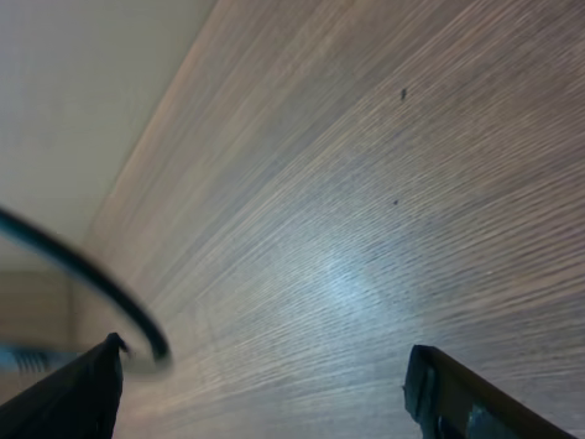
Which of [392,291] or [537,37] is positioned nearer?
[537,37]

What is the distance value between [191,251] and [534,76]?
1.172 ft

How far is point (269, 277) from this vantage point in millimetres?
334

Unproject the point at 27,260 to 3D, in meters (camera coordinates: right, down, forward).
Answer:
(-0.577, 0.089, 0.836)

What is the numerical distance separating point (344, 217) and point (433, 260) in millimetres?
71

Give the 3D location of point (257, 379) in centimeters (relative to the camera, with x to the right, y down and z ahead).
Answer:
(-3.0, 13.5, 33.9)

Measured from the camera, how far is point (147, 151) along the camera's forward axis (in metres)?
0.564

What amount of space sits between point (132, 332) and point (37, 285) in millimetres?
475

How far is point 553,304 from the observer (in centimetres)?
18.0

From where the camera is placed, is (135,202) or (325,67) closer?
(325,67)

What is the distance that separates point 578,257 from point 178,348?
0.403 metres

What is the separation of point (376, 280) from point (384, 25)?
162 mm

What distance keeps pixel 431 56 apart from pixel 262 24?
0.614 ft

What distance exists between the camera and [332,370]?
0.276m

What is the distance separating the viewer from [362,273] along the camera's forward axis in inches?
10.25

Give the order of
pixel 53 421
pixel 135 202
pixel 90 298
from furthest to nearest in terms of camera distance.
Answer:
pixel 90 298 → pixel 135 202 → pixel 53 421

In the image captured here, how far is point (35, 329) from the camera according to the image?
2.809 ft

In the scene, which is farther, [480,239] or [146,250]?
[146,250]

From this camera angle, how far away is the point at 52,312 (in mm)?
891

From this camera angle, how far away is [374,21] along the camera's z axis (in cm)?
26.4

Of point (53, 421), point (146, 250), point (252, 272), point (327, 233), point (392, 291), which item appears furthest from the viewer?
point (146, 250)

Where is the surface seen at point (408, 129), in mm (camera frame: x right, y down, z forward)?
(68, -53, 240)

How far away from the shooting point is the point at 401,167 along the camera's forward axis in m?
0.243
